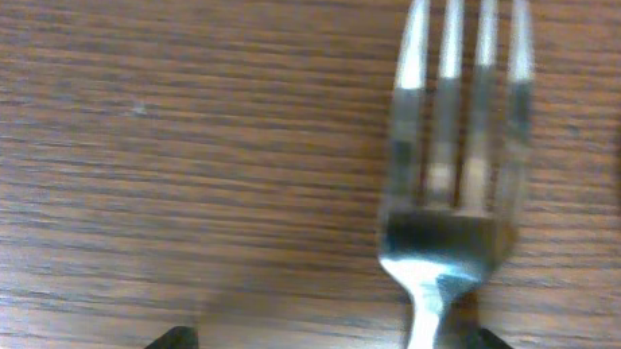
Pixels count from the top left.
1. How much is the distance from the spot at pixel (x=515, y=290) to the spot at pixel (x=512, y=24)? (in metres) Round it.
0.06 m.
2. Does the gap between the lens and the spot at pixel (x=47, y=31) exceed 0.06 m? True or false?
True.
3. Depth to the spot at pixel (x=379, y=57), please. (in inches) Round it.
3 in.
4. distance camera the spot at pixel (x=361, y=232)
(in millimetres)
93 mm.
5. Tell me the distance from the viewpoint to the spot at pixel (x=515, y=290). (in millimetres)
93 mm.
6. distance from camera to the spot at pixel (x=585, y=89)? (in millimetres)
87 mm.
